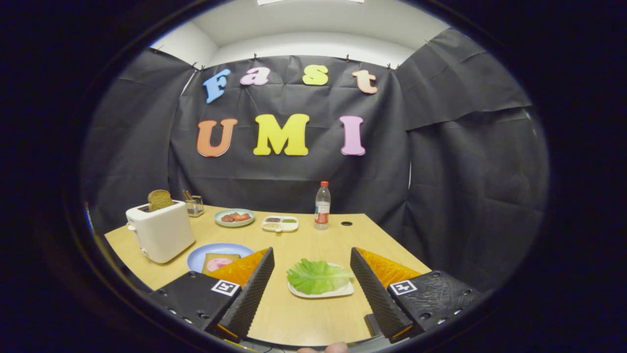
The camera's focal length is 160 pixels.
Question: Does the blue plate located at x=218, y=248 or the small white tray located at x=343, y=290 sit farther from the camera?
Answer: The blue plate.

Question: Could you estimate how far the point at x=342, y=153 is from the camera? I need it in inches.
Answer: About 38.9 inches.

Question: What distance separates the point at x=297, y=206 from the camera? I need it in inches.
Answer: About 39.0 inches.

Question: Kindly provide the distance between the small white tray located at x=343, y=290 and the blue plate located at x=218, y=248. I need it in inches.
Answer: About 14.9 inches.

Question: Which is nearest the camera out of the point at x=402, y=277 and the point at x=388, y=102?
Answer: The point at x=402, y=277.

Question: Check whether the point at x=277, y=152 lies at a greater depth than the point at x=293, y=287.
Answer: Yes.

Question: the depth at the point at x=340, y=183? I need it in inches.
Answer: About 40.0 inches.

